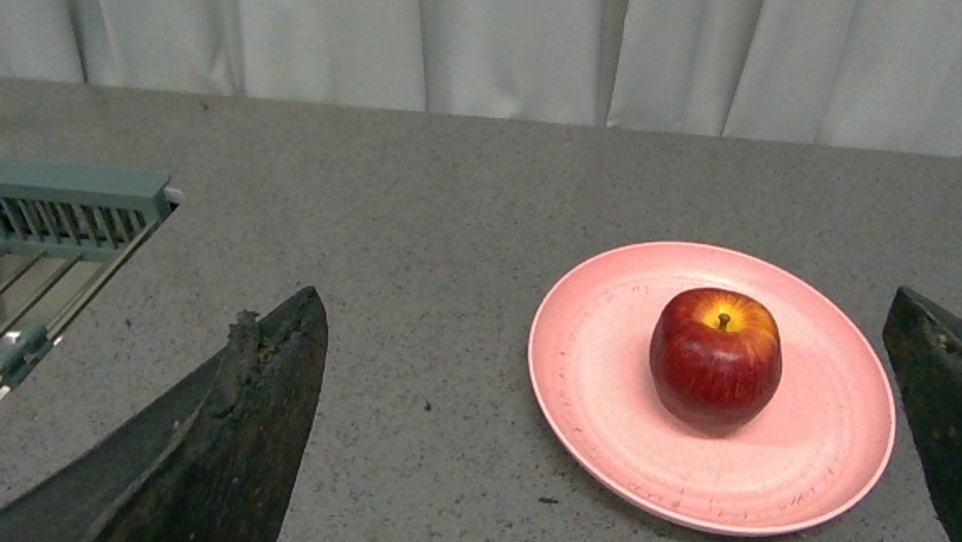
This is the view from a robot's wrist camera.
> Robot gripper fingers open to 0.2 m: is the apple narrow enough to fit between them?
yes
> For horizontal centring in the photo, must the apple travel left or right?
left
